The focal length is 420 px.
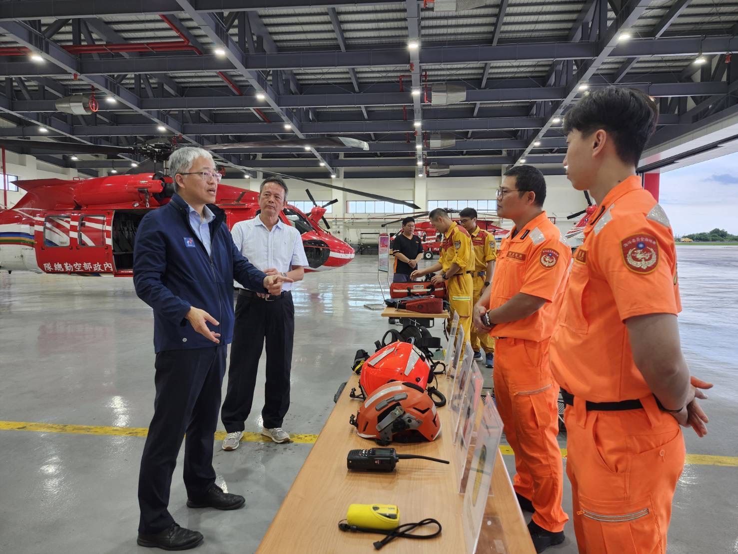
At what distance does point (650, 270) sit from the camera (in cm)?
94

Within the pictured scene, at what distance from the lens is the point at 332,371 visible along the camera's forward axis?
4535mm

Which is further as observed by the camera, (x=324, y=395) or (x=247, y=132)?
(x=247, y=132)

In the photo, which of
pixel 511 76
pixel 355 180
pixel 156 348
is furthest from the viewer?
pixel 355 180

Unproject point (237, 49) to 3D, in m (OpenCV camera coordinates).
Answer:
(-2.96, -5.13, 9.39)

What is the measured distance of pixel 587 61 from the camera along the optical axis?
9852 millimetres

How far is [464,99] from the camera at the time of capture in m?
10.8

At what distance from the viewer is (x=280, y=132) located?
16.2 m

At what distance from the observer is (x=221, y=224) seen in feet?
7.31

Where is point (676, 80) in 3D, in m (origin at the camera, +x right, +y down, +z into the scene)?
(9.58, -6.13, 12.98)

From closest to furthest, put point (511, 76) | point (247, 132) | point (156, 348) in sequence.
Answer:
1. point (156, 348)
2. point (511, 76)
3. point (247, 132)

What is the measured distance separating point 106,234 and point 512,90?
1129cm

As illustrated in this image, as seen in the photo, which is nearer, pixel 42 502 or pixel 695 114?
pixel 42 502

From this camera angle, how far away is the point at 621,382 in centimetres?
106

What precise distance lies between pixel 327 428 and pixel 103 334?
5915 millimetres

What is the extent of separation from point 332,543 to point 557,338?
0.84 metres

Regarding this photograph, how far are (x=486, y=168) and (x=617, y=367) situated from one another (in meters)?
27.7

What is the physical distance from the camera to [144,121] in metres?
16.6

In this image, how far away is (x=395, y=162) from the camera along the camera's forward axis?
2369 cm

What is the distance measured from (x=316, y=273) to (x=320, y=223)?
8.18 meters

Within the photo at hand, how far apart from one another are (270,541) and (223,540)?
1223mm

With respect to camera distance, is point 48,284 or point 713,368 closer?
point 713,368

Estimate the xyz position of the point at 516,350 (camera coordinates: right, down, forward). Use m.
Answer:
(0.71, 0.36, 2.01)
